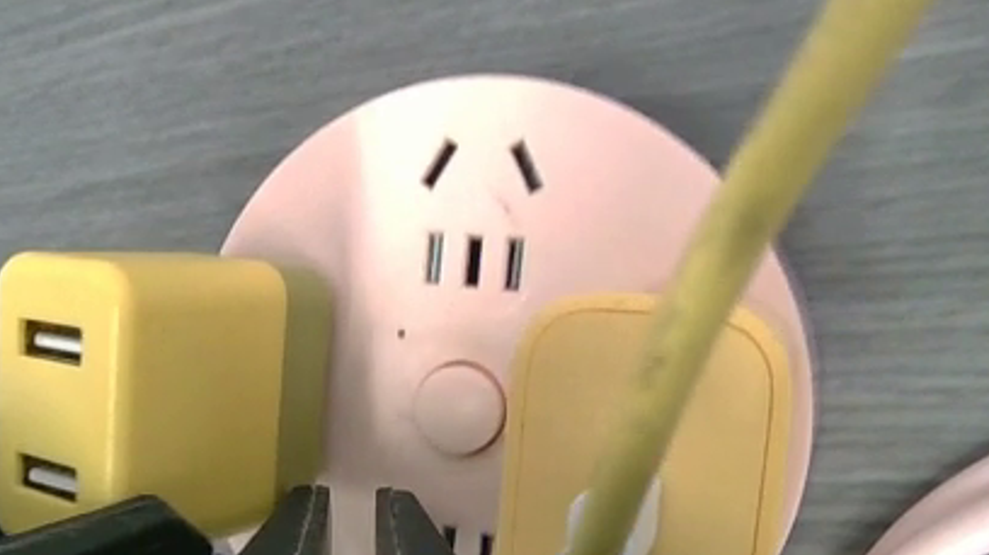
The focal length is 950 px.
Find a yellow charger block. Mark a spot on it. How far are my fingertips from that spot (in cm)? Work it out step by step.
Where the fingertips would meet: at (346, 511), depth ≈ 14.9 cm
Yellow charger block: at (163, 374), depth ≈ 11.8 cm
Forward = object depth - fingertip depth = 11.8 - 14.9 = -3.1 cm
Right of the fingertips ≈ -2.2 cm
Down from the fingertips ≈ -2.1 cm
Distance = √(forward² + right² + down²) = √((-3.1)² + (-2.2)² + (-2.1)²) = 4.3 cm
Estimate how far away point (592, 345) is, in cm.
12.3
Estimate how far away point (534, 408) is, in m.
0.127
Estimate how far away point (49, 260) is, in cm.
11.9
